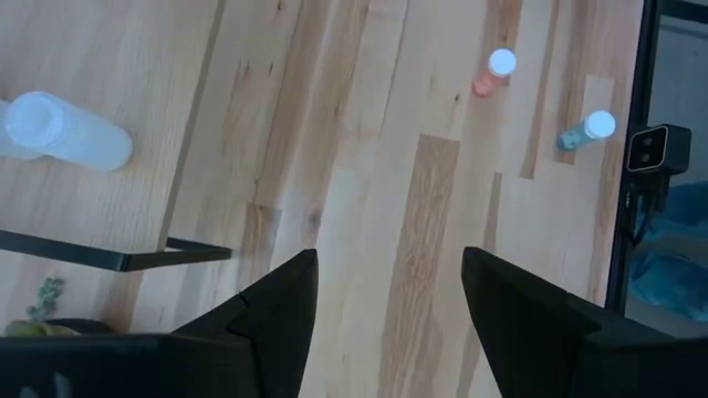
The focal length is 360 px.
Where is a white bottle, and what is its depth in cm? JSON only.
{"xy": [50, 126], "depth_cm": 18.9}
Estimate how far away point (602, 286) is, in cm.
38.9
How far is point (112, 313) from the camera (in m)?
0.380
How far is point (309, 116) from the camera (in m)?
0.406
